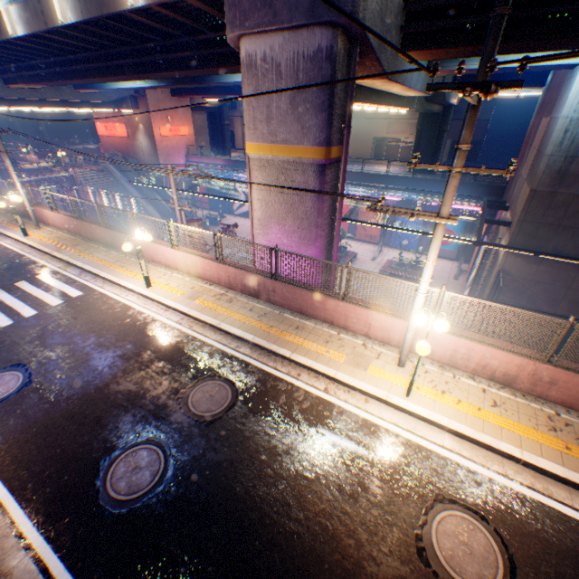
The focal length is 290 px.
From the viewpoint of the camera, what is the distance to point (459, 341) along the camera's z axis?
24.6 feet

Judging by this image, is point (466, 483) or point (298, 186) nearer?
point (466, 483)

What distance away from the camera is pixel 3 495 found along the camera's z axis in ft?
17.7

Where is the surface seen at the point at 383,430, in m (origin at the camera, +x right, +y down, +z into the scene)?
(2.13, 3.20, 6.59)

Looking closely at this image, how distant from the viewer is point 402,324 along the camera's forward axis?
8148 mm

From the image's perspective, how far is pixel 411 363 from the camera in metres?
8.10

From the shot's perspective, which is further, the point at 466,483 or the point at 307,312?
the point at 307,312

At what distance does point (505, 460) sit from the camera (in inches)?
237

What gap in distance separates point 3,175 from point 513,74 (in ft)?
140

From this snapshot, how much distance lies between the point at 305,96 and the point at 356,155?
146 ft

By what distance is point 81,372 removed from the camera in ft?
26.2

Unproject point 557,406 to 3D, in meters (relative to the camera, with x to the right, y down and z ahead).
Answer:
(6.38, 2.79, 6.89)

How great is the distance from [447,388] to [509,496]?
2.35 m

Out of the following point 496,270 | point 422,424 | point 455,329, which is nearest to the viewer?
point 422,424

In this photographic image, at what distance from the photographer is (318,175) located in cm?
928

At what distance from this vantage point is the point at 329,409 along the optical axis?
23.1 feet

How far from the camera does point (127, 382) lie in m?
7.69

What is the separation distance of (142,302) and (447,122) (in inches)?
1408

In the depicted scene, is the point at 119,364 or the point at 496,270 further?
the point at 496,270

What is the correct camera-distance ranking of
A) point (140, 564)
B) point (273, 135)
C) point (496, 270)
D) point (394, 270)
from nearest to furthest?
1. point (140, 564)
2. point (273, 135)
3. point (496, 270)
4. point (394, 270)

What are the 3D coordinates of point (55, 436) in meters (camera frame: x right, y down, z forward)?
(-5.15, 3.24, 6.38)

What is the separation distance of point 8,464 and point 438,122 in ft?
131

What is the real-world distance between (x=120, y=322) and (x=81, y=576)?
6.88 m
